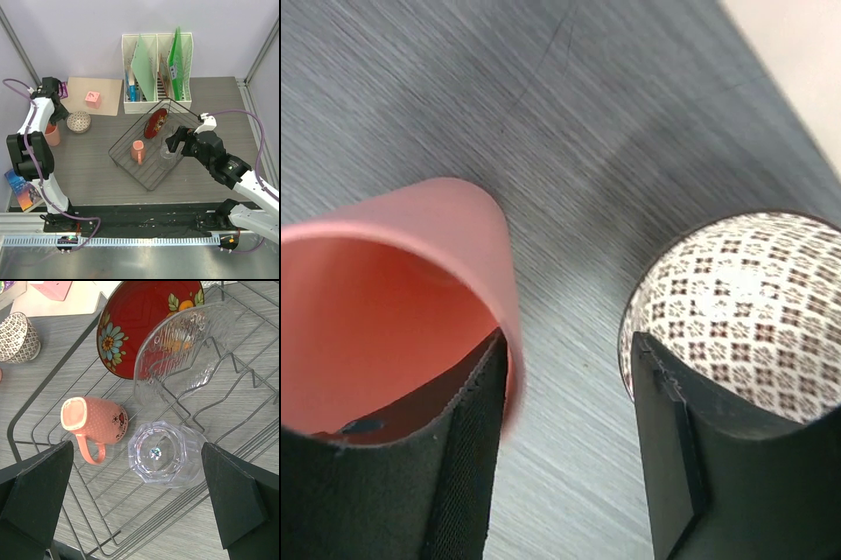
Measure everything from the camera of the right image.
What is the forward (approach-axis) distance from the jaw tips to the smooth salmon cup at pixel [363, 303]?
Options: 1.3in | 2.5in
1.3in
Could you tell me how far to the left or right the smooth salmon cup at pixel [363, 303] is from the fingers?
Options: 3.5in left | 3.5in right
3.5in left
